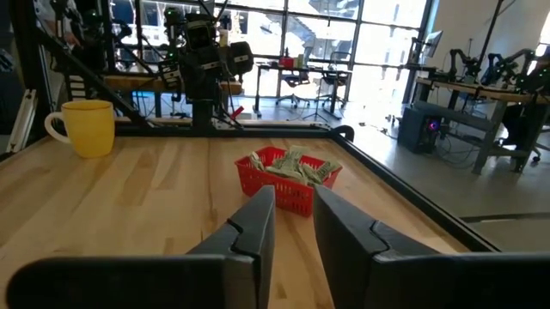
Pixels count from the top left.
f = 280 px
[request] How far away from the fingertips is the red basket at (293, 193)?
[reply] 308 millimeters in a straight line.
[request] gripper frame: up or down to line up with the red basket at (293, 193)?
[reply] Go down.
